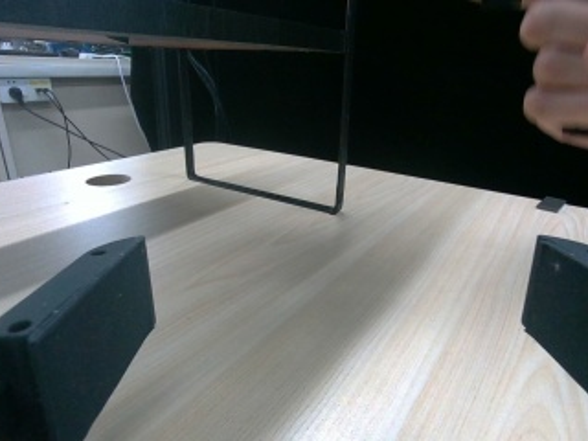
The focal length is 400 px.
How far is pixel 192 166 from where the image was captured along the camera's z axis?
1.689ft

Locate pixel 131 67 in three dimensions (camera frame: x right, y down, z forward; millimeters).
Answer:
(-660, -623, 1628)

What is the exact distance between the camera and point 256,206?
0.421m

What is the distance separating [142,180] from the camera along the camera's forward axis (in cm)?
49.7

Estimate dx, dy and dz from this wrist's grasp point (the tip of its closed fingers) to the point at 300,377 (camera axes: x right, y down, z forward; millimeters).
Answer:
(-9, 69, 80)

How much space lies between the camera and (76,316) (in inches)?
2.54

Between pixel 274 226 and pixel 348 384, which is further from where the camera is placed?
pixel 274 226

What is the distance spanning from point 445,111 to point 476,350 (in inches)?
33.72

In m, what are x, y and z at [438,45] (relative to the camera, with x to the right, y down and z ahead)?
(0.345, -0.420, 0.943)

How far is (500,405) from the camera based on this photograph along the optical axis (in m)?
0.181

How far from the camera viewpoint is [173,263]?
0.299 meters

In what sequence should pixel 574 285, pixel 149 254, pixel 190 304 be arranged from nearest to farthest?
pixel 574 285
pixel 190 304
pixel 149 254

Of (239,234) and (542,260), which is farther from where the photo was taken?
(239,234)

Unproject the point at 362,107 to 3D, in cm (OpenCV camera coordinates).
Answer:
(18.7, -30.7, 108.2)

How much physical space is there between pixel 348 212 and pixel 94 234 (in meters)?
0.240

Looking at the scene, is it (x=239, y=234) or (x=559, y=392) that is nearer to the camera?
(x=559, y=392)

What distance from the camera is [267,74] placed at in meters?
1.287

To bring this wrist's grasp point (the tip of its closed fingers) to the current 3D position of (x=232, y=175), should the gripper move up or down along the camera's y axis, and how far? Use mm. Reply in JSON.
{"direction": "up", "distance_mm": 67}

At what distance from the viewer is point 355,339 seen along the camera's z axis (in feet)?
0.730

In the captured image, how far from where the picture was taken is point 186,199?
17.16 inches

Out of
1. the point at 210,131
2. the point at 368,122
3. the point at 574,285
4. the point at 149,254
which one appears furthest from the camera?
the point at 210,131

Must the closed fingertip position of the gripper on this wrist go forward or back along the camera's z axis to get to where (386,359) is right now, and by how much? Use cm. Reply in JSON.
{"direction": "forward", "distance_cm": 9.4}

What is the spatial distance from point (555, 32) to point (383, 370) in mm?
189

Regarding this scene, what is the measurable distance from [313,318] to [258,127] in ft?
3.887

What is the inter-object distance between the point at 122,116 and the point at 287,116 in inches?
34.82

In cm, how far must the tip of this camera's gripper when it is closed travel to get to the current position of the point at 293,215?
28.5
